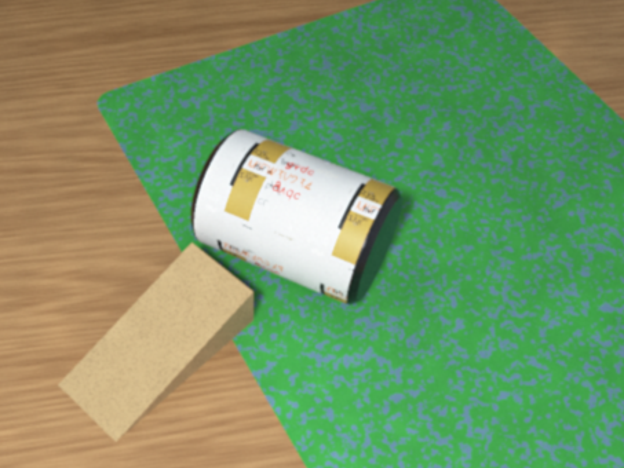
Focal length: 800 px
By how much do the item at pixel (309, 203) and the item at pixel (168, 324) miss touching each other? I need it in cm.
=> 0.7
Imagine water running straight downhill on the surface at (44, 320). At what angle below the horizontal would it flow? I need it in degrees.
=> 0
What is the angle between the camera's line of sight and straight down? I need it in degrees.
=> 38
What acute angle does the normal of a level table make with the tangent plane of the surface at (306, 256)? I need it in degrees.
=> 22
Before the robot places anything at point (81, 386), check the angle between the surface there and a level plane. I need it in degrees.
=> 16
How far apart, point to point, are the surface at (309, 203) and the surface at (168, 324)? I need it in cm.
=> 10.7
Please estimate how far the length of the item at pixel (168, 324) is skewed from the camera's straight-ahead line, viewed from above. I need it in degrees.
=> 37
